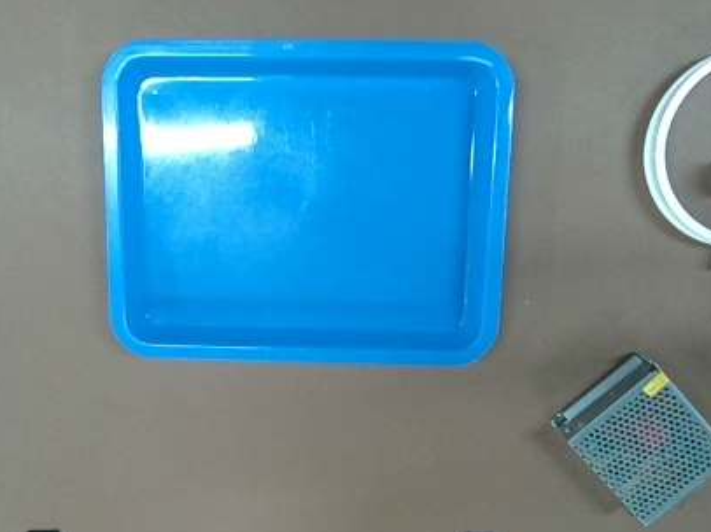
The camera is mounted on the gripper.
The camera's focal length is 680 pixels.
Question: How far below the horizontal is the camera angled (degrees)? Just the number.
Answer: 83

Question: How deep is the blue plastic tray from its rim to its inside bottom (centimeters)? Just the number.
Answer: 2.5

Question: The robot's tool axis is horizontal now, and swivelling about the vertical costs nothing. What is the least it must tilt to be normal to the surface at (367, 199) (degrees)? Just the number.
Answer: 90

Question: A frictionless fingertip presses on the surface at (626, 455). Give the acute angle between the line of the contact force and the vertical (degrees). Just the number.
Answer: 3

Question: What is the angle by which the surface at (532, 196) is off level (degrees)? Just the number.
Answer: 0

